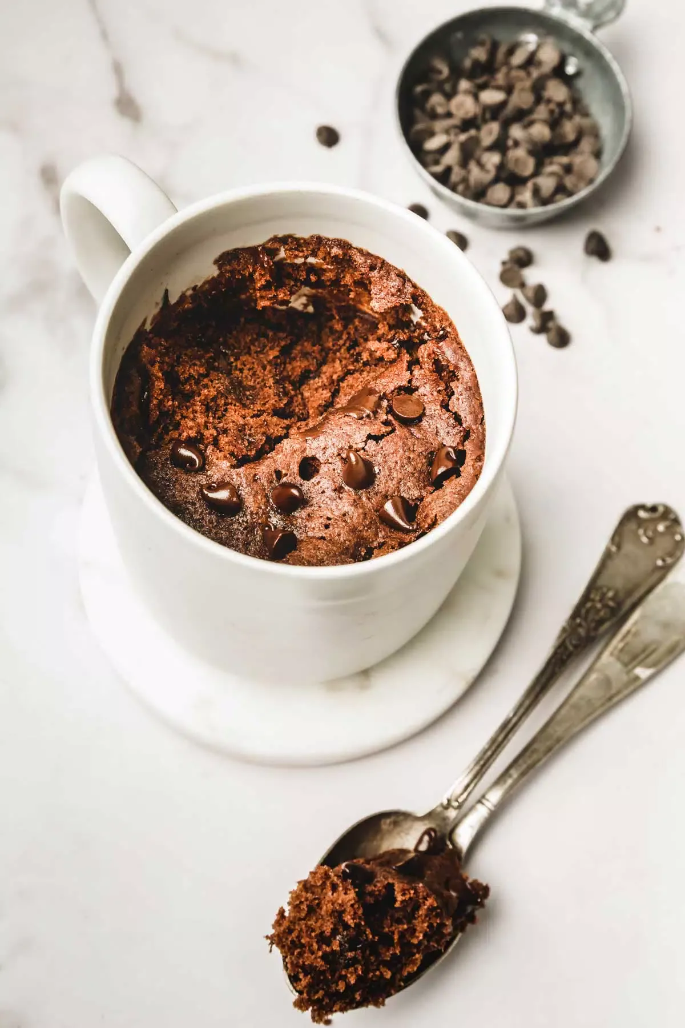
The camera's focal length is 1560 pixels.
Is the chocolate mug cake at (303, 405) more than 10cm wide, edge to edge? No.
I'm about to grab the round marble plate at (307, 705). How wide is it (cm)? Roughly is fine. About 9cm, judging by the image.
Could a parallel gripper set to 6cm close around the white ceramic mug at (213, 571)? No.
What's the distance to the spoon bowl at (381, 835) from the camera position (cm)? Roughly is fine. 37cm.
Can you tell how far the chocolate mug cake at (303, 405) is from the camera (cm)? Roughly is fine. The depth is 35cm.
